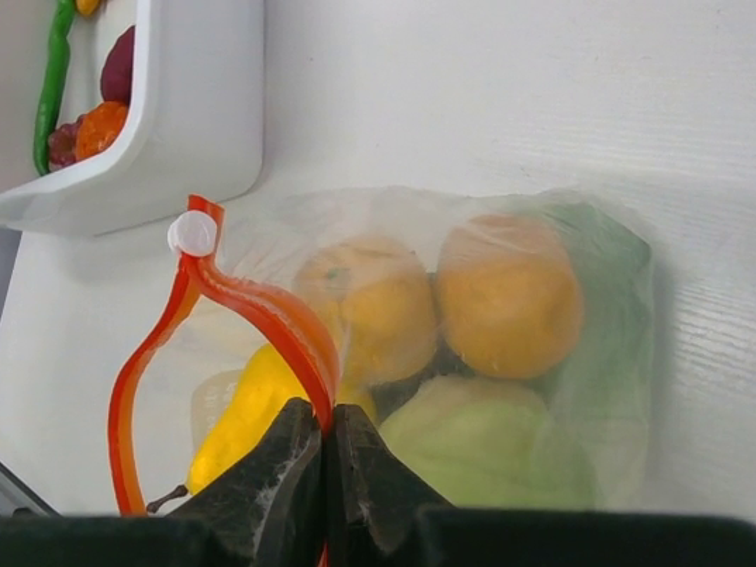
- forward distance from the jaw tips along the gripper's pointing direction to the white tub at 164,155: 26 cm
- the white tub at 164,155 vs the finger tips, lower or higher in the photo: Higher
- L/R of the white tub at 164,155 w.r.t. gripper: Left
